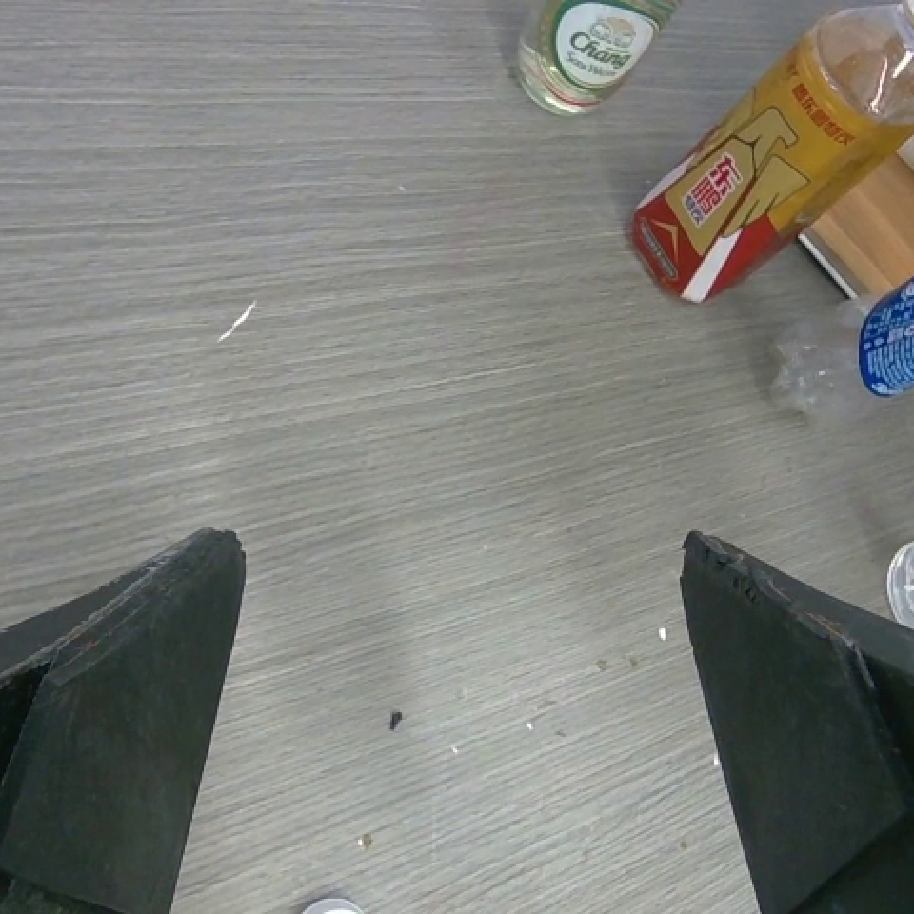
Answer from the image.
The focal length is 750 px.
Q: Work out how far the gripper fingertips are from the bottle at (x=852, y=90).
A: 27 cm away.
